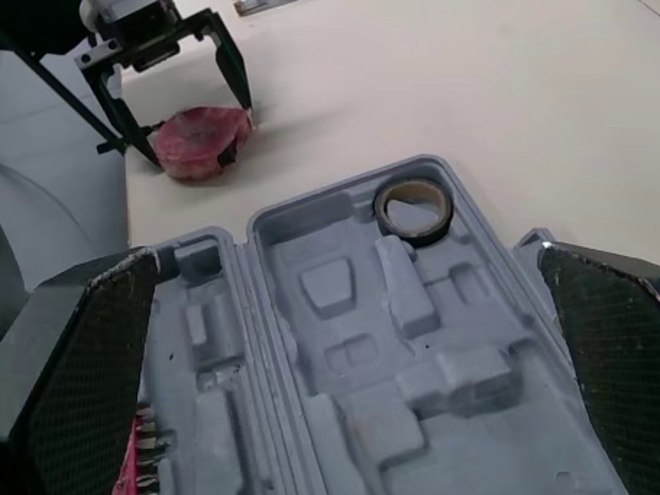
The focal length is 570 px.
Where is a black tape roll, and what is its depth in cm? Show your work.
Position in the image: (430, 191)
Endpoints: (378, 192), (450, 225)
Size in pixels = √((450 − 378)² + (225 − 192)²) = 79 px
True size ≈ 4.4 cm
Distance from the camera = focal length × true size / size in pixels = 570 × 4.4 / 79 = 31.7 cm
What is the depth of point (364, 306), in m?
0.29
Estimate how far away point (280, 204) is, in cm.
32.7
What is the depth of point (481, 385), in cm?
24.6
